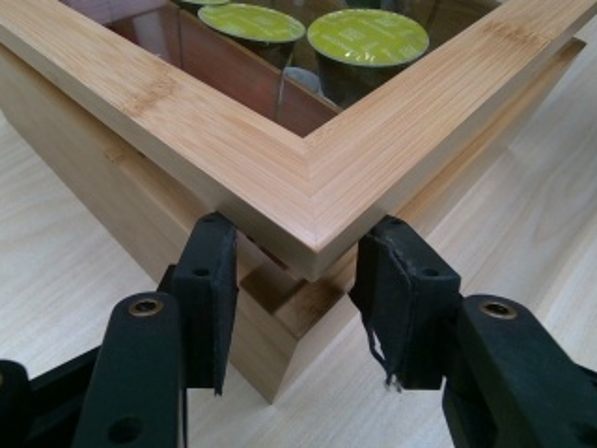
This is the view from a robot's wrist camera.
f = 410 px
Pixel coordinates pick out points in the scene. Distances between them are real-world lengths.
Euclidean the spot at (435, 114)–the spot at (372, 239): 4 centimeters
lens-to-spot at (435, 114) distance: 10 centimeters
range offset the spot at (543, 146) behind the spot at (323, 419): 12 centimeters
the spot at (284, 258) distance to camera: 9 centimeters
camera range to the spot at (517, 19): 15 centimeters
depth to the spot at (372, 239): 9 centimeters
